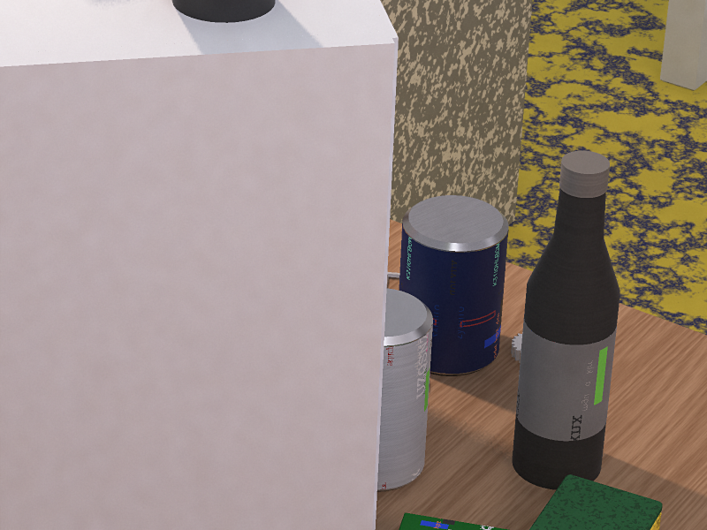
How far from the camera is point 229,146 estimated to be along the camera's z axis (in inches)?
46.65

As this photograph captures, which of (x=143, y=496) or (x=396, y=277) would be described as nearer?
(x=143, y=496)

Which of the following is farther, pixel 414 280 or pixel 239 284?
pixel 414 280

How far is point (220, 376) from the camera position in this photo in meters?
1.26

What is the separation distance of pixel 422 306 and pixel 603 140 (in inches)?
81.21

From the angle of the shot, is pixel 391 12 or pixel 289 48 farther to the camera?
pixel 391 12

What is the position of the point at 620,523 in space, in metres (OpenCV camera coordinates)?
(0.167, 0.161, 1.445)

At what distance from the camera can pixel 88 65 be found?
114.5cm

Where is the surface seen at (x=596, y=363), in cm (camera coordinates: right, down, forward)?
(15.6, 6.3, 148.4)

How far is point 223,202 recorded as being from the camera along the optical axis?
3.942 ft

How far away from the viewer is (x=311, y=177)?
3.951 feet

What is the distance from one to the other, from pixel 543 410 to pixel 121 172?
42.6 cm

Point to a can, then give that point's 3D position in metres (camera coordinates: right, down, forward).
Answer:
(457,277), at (0.071, 0.009, 1.593)

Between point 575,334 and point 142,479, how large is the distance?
1.064 ft

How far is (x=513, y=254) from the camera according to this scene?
3.22 metres

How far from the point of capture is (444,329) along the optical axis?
5.300 feet

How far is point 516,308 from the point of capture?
1.72 metres

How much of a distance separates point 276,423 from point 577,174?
271mm
